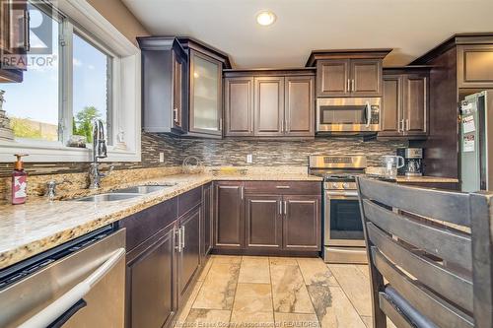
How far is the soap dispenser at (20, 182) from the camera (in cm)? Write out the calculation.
Endpoints: (19, 153), (19, 204)
Real size ≈ 22.8 cm
Size in the image = 204 - 153 = 51 px
Focal length ≈ 240 px
Distance from the camera = focal length · real size / size in the image = 240 · 22.8 / 51 = 107.3 cm
